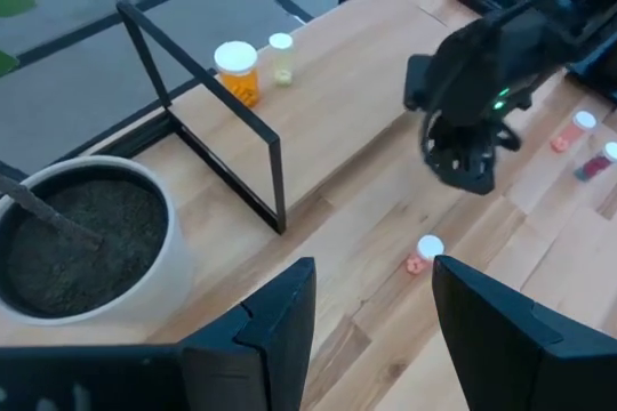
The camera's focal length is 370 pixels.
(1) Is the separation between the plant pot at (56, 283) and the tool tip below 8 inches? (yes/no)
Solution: no
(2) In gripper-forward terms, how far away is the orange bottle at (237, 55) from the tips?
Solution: 0.337 meters
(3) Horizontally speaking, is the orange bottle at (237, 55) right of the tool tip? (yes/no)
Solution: no
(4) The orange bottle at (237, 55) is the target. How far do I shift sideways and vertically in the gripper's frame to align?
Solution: 0.124 meters to the left and 0.076 meters up
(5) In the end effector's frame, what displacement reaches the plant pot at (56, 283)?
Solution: 0.222 meters to the left, 0.090 meters down and 0.139 meters forward
